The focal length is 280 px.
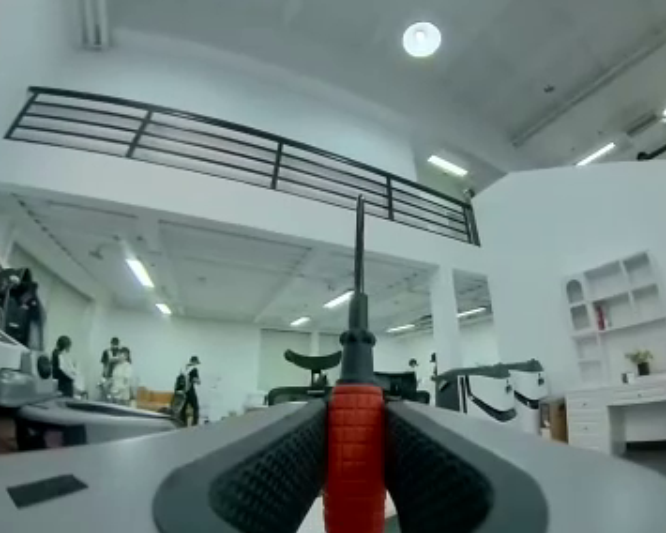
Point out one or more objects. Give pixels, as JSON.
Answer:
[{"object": "screwdriver", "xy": [355, 462]}]

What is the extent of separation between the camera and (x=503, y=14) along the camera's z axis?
3024 mm

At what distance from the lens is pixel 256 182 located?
2.93 m

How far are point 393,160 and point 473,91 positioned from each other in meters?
2.57

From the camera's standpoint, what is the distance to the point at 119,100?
2381mm

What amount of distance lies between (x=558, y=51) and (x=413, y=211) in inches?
162.43

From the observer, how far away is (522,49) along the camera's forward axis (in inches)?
138.01

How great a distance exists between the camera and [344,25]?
3.53 m

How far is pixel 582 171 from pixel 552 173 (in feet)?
1.32

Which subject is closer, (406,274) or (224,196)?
(224,196)

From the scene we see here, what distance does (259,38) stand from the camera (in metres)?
3.28

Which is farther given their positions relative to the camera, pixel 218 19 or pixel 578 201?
pixel 218 19

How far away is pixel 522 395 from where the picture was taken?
2.35 metres

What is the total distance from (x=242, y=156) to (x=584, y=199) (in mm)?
3765

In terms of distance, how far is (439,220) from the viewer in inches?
163.05

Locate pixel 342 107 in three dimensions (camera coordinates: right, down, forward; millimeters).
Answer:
(110, -2374, 3890)

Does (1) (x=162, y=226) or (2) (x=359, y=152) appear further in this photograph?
(2) (x=359, y=152)

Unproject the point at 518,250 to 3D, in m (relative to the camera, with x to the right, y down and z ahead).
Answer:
(2.378, -0.196, 3.183)
